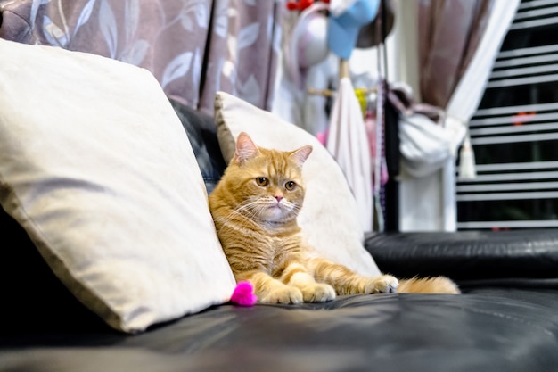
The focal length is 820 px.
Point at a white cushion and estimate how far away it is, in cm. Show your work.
Position in the image: (318, 176)
Opposite edges: (222, 92), (379, 272)
Size in the image = √((379 - 222)² + (272 - 92)²) = 239 px
Actual size ≈ 46.0 cm
Depth = focal length × actual size / size in the image = 820 × 46.0 / 239 = 157.8 cm
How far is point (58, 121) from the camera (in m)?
1.021
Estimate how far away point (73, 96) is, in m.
1.072
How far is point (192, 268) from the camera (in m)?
1.056
